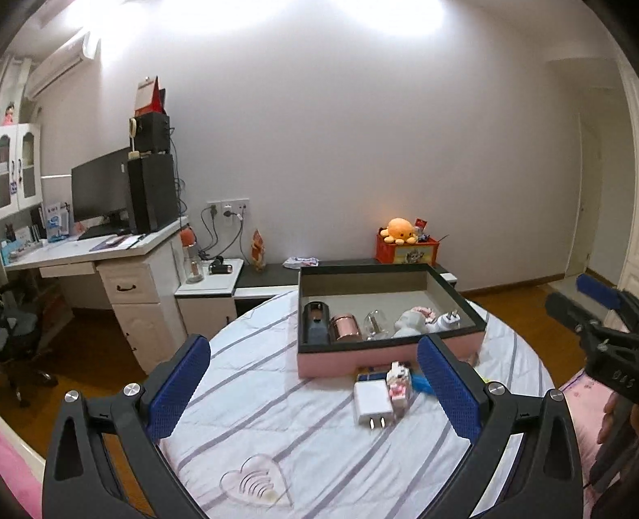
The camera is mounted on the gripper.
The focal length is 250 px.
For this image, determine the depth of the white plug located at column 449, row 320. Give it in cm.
32.3 cm.
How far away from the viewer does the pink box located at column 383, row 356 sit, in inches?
11.9 in.
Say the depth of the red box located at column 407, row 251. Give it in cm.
131.1 cm.
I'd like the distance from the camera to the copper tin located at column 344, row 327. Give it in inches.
13.3 in.
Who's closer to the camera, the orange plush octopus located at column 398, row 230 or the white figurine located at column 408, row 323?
The white figurine.
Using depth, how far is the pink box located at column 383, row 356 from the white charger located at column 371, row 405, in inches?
2.9 in.
